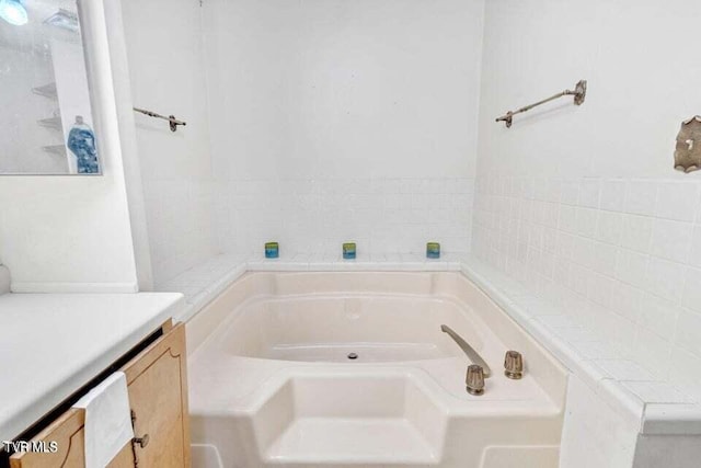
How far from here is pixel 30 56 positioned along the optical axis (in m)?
0.85

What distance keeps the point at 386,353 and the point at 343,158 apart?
1173 millimetres

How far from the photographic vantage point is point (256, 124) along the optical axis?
2090mm

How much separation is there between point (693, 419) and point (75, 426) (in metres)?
1.07

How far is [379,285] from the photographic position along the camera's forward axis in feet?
6.35

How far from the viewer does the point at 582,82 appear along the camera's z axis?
1.09 metres

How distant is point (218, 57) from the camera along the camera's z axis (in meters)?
2.03

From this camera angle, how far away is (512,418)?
912 mm

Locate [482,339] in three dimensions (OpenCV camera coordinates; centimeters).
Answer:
(54, 43, 141)

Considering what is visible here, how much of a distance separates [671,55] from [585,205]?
438mm

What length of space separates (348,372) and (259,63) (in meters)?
1.83

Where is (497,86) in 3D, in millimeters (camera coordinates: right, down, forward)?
(768, -771, 1776)

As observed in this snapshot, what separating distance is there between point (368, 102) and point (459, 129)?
1.89 ft

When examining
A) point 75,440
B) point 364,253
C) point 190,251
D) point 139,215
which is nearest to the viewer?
point 75,440

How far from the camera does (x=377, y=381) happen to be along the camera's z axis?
41.6 inches

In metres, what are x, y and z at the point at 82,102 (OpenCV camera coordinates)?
(-0.67, -0.33, 0.85)

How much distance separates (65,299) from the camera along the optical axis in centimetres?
85

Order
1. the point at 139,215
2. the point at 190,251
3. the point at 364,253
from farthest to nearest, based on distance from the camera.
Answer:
the point at 364,253 > the point at 190,251 > the point at 139,215

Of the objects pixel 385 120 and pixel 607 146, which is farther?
pixel 385 120

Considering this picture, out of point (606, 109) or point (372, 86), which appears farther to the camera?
point (372, 86)

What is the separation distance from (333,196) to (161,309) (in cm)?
146

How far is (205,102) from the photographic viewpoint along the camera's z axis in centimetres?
204
